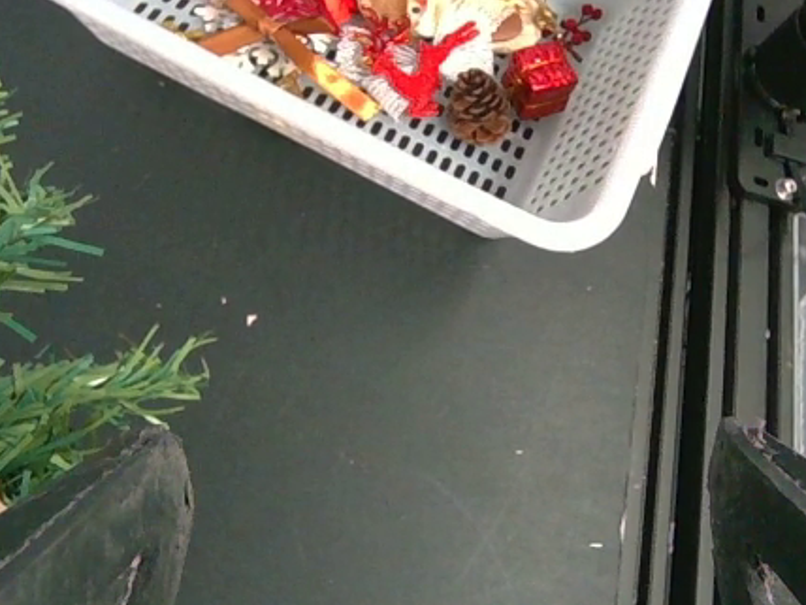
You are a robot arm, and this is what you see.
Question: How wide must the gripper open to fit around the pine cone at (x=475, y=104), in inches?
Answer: Approximately 1.7 in.

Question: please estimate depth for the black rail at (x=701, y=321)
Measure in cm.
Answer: Approximately 46.1 cm.

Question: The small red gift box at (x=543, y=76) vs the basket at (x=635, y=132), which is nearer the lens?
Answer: The basket.

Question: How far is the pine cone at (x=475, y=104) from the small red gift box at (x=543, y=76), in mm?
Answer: Approximately 48 mm.

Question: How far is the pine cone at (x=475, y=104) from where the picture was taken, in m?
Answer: Approximately 0.433 m.

